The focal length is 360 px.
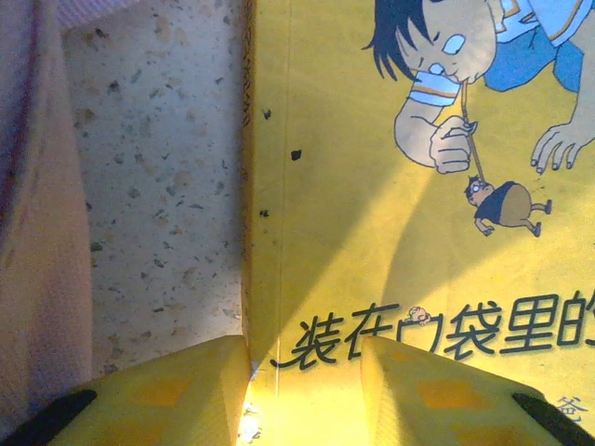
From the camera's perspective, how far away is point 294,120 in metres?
0.08

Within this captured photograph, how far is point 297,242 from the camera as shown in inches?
3.47

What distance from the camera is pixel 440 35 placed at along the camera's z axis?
0.09 m

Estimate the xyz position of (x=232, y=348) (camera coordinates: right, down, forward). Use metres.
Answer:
(-0.014, 0.028, 0.081)

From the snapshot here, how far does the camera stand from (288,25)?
79 millimetres

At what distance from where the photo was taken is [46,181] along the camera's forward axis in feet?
0.24

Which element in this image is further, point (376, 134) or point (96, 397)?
point (376, 134)

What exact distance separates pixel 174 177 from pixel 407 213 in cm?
5.9

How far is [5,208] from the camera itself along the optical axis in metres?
0.07

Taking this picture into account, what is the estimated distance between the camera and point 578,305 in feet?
0.36

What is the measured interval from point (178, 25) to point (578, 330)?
0.14 metres

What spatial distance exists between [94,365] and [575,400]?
0.487 feet

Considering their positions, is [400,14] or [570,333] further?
[570,333]

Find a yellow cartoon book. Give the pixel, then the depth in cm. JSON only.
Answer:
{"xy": [373, 187], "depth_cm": 9.1}

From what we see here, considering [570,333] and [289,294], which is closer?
[289,294]

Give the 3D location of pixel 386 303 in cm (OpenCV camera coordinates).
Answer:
(2.4, 2.2, 9.8)

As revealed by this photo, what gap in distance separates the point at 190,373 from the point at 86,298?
1.28 inches

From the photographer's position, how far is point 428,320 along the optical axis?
10.2 cm
